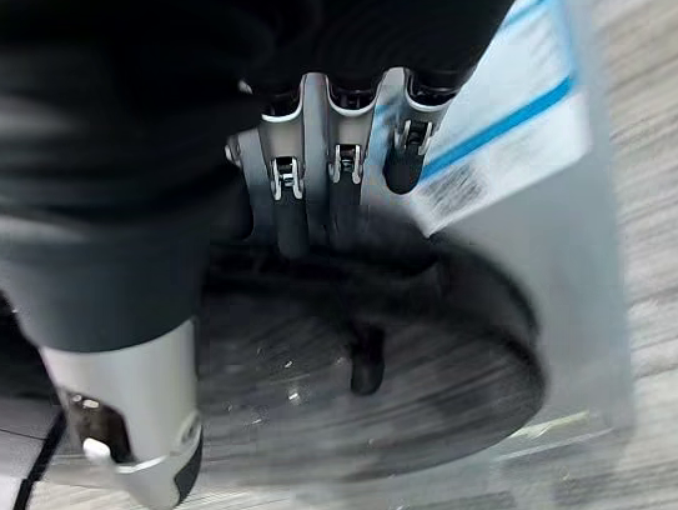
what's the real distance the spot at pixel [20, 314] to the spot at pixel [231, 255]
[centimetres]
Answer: That's roughly 11.9 centimetres.
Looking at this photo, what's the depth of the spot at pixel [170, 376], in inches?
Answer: I'd estimate 2.8 inches.
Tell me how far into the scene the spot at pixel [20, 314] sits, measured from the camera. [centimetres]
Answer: About 5.8 centimetres.
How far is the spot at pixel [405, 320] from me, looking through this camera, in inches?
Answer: It's 7.2 inches away.
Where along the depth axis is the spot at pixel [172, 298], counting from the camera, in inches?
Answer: Roughly 2.5 inches from the viewpoint.
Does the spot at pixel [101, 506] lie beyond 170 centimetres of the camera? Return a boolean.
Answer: False
